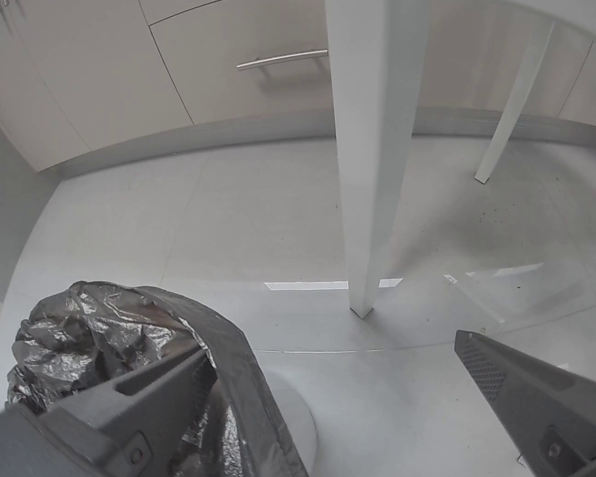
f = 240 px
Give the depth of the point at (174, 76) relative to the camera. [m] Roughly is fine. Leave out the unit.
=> 0.38
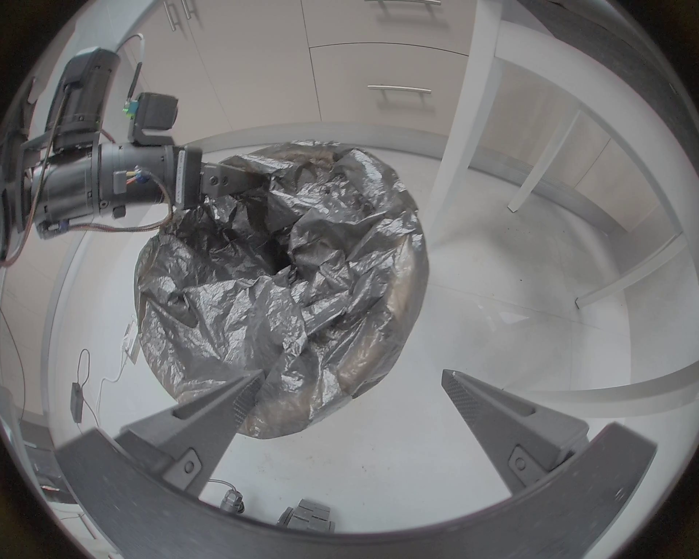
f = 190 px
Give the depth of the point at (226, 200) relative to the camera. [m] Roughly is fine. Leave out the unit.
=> 0.17
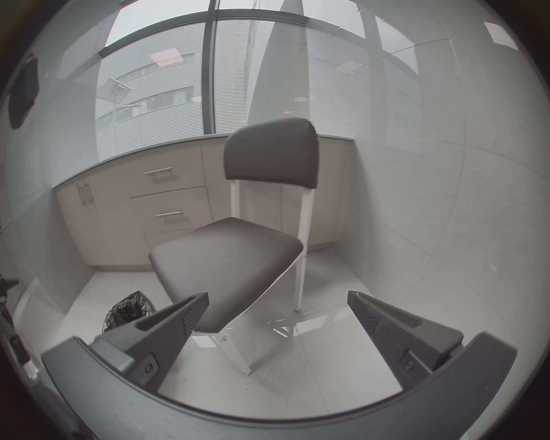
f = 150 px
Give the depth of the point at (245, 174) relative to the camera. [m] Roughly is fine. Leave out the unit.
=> 0.51
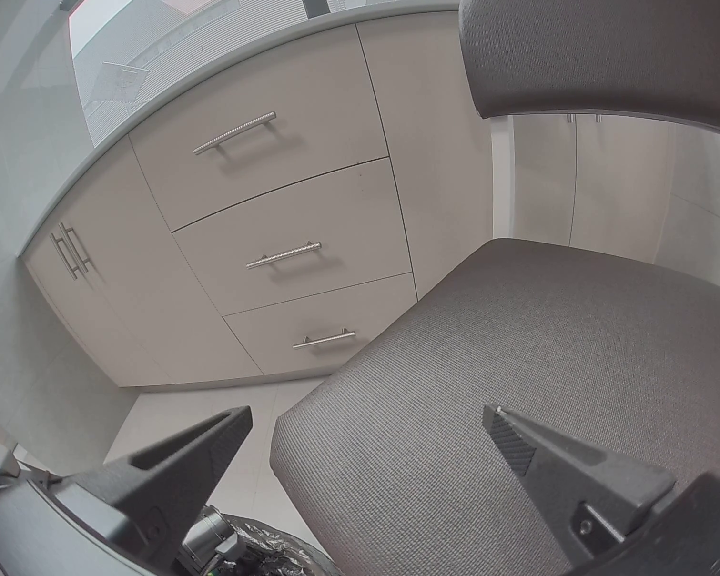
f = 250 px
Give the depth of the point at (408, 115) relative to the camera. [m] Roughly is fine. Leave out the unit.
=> 0.33
